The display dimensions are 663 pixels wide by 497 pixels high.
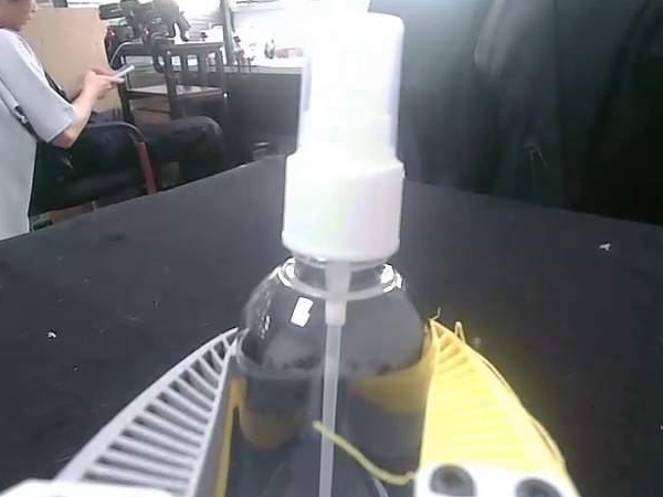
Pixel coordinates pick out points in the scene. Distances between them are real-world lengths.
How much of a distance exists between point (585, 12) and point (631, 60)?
5.6cm

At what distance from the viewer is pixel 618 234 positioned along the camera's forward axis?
0.378 metres

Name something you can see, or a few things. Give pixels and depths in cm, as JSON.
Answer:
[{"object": "seated person", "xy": [20, 116], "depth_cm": 161.3}]

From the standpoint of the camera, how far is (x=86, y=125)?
1.970 meters

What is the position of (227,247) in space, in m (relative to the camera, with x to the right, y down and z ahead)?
(-0.077, 0.000, 0.366)

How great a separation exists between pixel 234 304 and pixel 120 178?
2.086 metres

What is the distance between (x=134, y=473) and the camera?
0.266 feet

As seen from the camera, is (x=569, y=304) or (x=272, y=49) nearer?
(x=569, y=304)

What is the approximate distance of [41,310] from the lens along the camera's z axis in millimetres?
291

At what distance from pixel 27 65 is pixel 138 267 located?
160.4cm

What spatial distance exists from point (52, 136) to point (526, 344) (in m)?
1.856

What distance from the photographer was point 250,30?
3027 millimetres

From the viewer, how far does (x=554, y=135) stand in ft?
1.571

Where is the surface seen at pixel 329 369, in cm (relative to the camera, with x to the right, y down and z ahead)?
(0.0, 2.3, 9.5)

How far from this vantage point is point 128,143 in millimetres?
2130

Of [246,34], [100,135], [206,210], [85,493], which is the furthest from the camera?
[246,34]

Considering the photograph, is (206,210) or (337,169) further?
(206,210)

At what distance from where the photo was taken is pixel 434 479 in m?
0.077
